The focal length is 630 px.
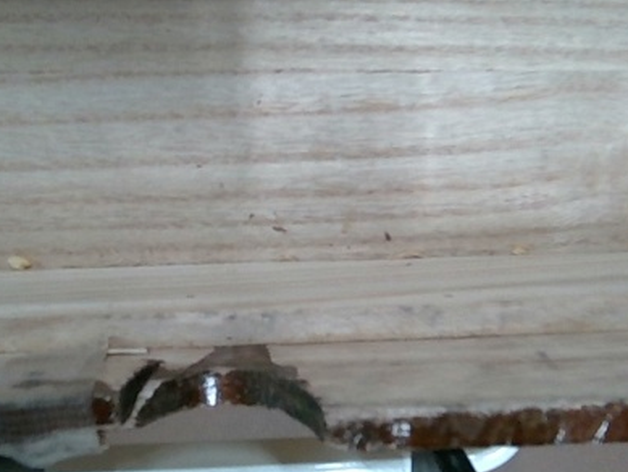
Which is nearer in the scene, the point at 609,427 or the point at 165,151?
the point at 609,427

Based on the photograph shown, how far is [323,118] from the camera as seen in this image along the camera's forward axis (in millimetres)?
188

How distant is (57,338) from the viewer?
0.450 ft

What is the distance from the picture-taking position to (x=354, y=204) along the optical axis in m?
0.195

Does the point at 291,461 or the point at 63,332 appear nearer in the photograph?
the point at 63,332

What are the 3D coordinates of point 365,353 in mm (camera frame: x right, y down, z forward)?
(11, 25, 137)

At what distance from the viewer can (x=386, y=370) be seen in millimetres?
129

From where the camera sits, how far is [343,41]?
18.4 cm

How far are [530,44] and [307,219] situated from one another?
0.280 ft

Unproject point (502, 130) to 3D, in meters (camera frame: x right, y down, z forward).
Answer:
(0.058, -0.033, 0.196)

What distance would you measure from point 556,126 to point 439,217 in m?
0.045

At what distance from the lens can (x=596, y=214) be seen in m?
0.205

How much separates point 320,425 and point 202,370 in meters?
0.026

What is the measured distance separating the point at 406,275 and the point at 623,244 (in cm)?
7.8

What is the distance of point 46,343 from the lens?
13.5 cm

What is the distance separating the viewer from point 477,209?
20.0cm

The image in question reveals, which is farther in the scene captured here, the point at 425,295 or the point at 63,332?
the point at 425,295

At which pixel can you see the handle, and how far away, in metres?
[217, 471], 0.204 metres
